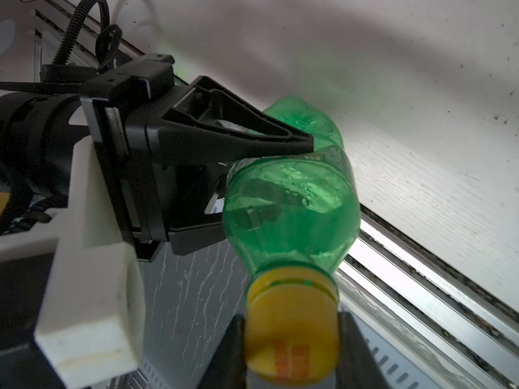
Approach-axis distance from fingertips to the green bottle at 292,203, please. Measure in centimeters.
3.9
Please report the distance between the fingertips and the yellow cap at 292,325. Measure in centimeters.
1.7
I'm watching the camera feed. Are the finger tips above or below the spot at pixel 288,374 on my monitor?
above
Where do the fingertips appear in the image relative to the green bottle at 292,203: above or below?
below
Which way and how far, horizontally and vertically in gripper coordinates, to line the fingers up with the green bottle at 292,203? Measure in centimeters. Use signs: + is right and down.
[-0.1, -2.1]
